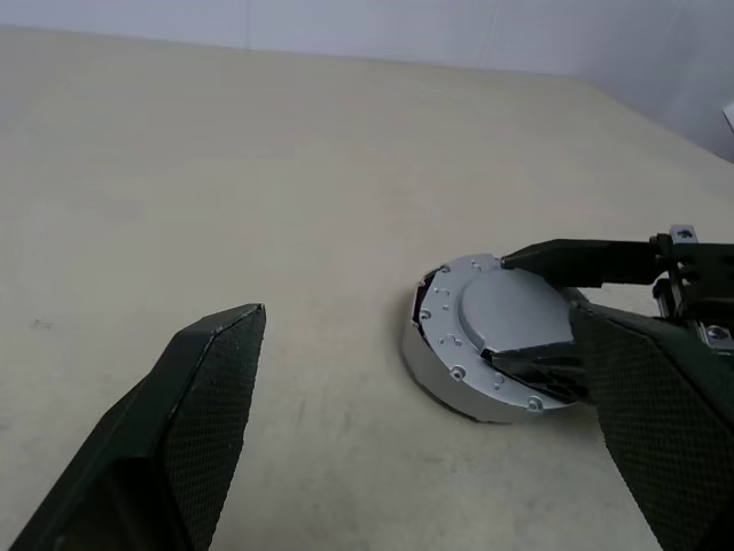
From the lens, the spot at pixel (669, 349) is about 0.07 metres away.
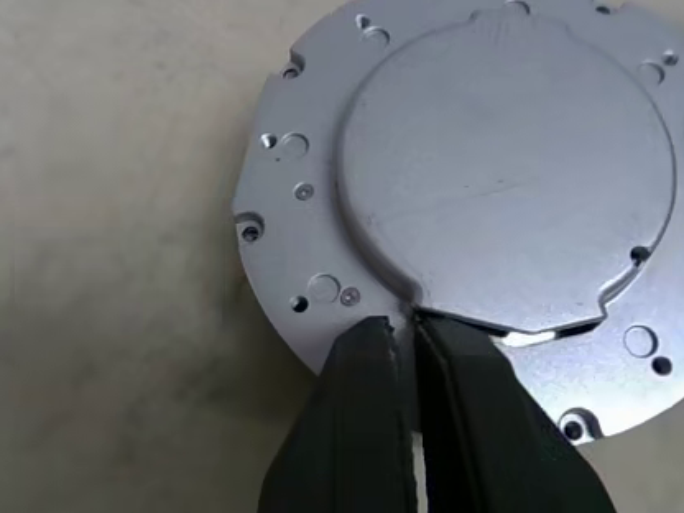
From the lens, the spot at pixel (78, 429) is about 0.12 metres away.
